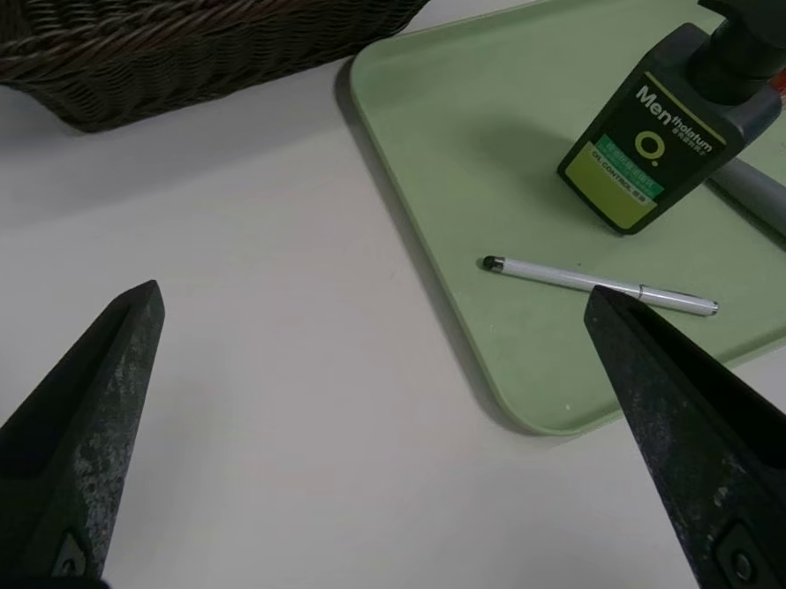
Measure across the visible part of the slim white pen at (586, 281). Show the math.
Real size ≈ 14.0 cm
Edges: (482, 260), (718, 309)
Size in the image = √((718 - 482)² + (309 - 260)²) = 241 px
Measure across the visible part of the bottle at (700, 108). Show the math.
Real size ≈ 6.1 cm
Edges: (646, 54), (741, 149)
Size in the image = √((741 - 646)² + (149 - 54)²) = 134 px
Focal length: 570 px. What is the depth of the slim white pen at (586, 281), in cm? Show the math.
Distance = focal length · real size / size in the image = 570 · 14.0 / 241 = 33.1 cm
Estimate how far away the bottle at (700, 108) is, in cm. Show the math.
Distance = focal length · real size / size in the image = 570 · 6.1 / 134 = 25.9 cm
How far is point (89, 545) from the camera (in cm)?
8.3
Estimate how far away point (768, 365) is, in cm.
32.8
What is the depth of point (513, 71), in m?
0.38
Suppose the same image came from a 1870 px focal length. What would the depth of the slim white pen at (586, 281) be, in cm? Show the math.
Distance = focal length · real size / size in the image = 1870 · 14.0 / 241 = 108.6 cm
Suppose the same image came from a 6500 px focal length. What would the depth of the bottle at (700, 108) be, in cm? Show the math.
Distance = focal length · real size / size in the image = 6500 · 6.1 / 134 = 295.9 cm
